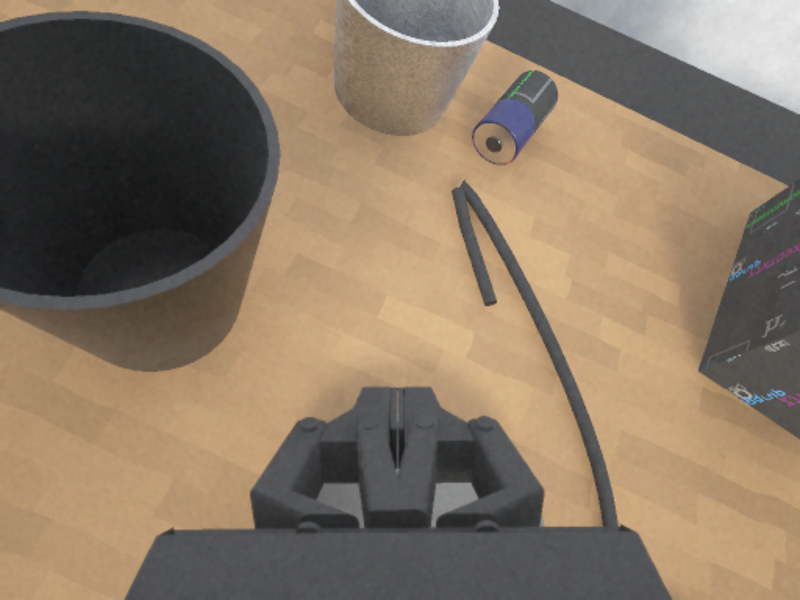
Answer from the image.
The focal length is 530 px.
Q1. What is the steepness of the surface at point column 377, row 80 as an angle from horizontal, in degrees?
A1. 85 deg

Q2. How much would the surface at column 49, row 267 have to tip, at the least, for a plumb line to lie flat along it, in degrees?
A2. 9 deg

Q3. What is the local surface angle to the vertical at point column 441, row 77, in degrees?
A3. 5 deg

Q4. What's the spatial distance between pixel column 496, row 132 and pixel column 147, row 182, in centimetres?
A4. 16.2 cm

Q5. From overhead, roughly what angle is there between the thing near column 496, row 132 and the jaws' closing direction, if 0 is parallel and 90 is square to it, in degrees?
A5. 56 deg

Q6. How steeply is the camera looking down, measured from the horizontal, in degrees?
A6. 62 deg

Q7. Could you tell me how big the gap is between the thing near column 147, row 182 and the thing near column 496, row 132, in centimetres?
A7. 13.4 cm

